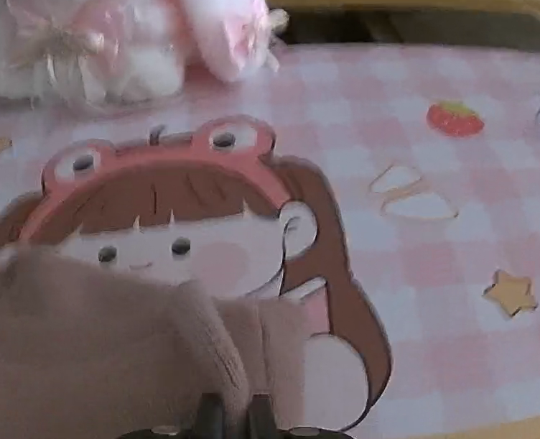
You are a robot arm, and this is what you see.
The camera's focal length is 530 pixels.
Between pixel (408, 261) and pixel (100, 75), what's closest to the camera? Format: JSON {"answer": "pixel (408, 261)"}
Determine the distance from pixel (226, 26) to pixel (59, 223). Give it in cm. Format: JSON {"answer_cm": 15.9}
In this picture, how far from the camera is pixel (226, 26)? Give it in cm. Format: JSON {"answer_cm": 32.4}
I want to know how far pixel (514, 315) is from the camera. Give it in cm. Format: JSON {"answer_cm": 21.6}
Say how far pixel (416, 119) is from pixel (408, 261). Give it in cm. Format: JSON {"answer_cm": 12.1}
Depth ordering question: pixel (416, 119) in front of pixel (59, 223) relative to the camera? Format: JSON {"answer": false}
